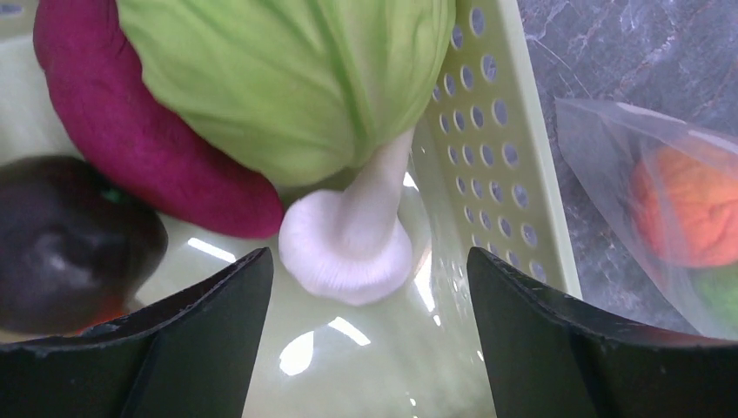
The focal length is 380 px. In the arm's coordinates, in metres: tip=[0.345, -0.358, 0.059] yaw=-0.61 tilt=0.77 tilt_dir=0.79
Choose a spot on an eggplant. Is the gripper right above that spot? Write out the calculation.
Eggplant: pixel (83, 237)
Where the gripper would land: (366, 251)
Offset right in the picture ≈ -0.097 m
Offset up in the picture ≈ 0.014 m
Picture right, in the arm's axes = (cos(yaw), sin(yaw)) = (cos(-0.61), sin(-0.61)) = (0.820, -0.573)
Picture up, in the arm's axes = (-sin(yaw), cos(yaw)) = (0.573, 0.820)
Move = offset right × picture right + offset up × picture up = -0.097 × (0.820, -0.573) + 0.014 × (0.573, 0.820) = (-0.072, 0.067) m
New position = tip + move = (0.345, -0.358) + (-0.072, 0.067) = (0.273, -0.291) m
Distance to move = √((-0.072)² + 0.067²) = 0.098 m
Lined up (within 0.02 m)? 0.098 ≥ 0.02, so no
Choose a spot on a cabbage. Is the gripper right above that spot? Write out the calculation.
Cabbage: pixel (296, 78)
Where the gripper would land: (366, 251)
Offset right in the picture ≈ -0.025 m
Offset up in the picture ≈ 0.058 m
Picture right, in the arm's axes = (cos(yaw), sin(yaw)) = (cos(-0.61), sin(-0.61)) = (0.820, -0.573)
Picture up, in the arm's axes = (-sin(yaw), cos(yaw)) = (0.573, 0.820)
Move = offset right × picture right + offset up × picture up = -0.025 × (0.820, -0.573) + 0.058 × (0.573, 0.820) = (0.013, 0.062) m
New position = tip + move = (0.345, -0.358) + (0.013, 0.062) = (0.358, -0.296) m
Distance to move = √(0.013² + 0.062²) = 0.063 m
Lined up (within 0.02 m)? 0.063 ≥ 0.02, so no
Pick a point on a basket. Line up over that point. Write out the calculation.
Basket: pixel (383, 359)
Where the gripper would land: (366, 251)
Offset right in the picture ≈ 0.013 m
Offset up in the picture ≈ -0.070 m
Picture right, in the arm's axes = (cos(yaw), sin(yaw)) = (cos(-0.61), sin(-0.61)) = (0.820, -0.573)
Picture up, in the arm's axes = (-sin(yaw), cos(yaw)) = (0.573, 0.820)
Move = offset right × picture right + offset up × picture up = 0.013 × (0.820, -0.573) + (-0.070) × (0.573, 0.820) = (-0.029, -0.065) m
New position = tip + move = (0.345, -0.358) + (-0.029, -0.065) = (0.316, -0.423) m
Distance to move = √((-0.029)² + (-0.065)²) = 0.071 m
Already lined up (within 0.02 m)? 0.071 ≥ 0.02, so no
